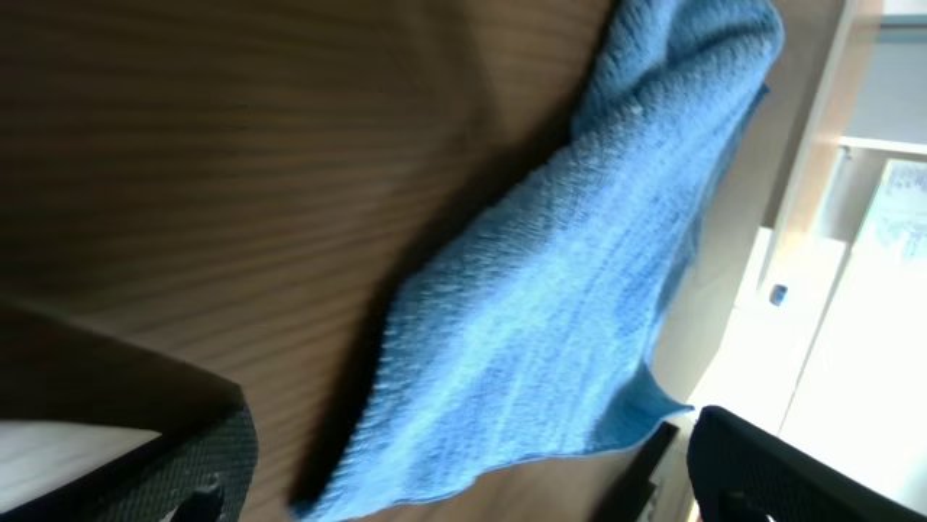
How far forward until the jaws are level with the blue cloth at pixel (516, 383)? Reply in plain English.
The gripper's remaining advance to be level with the blue cloth at pixel (516, 383) is 0.078 m.

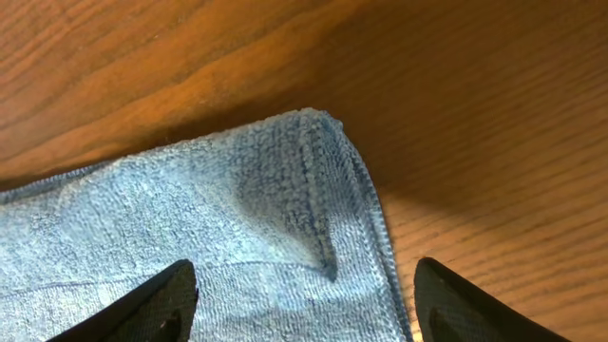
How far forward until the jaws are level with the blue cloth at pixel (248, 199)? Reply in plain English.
The gripper's remaining advance to be level with the blue cloth at pixel (248, 199) is 0.028 m.

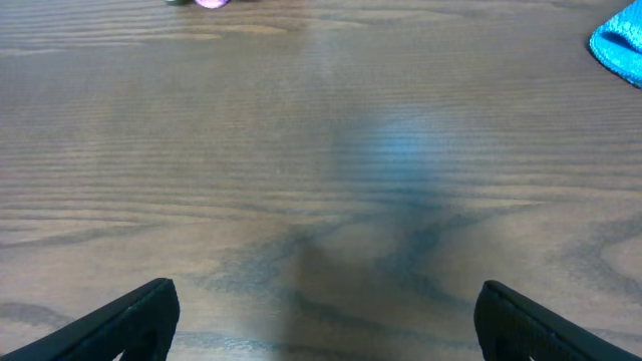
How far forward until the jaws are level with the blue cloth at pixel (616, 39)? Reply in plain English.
The gripper's remaining advance to be level with the blue cloth at pixel (616, 39) is 0.206 m.

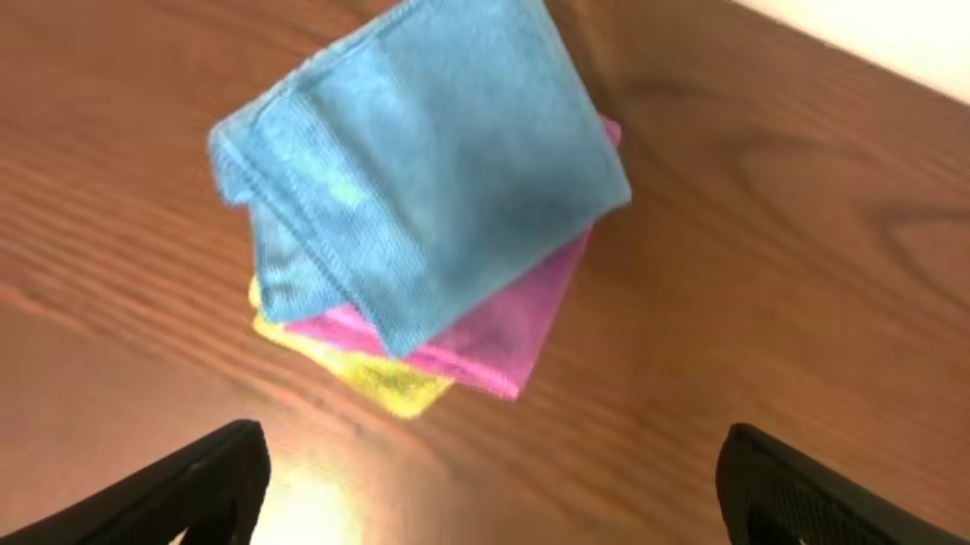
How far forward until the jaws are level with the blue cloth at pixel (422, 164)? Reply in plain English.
The gripper's remaining advance to be level with the blue cloth at pixel (422, 164) is 0.137 m.

